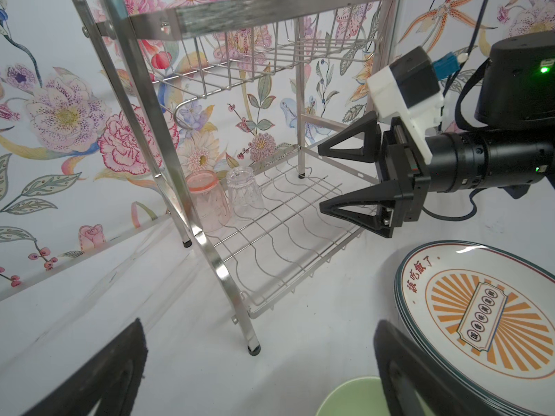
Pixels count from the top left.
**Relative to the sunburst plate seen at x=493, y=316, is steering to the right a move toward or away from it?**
toward

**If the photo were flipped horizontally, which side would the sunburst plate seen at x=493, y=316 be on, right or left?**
left

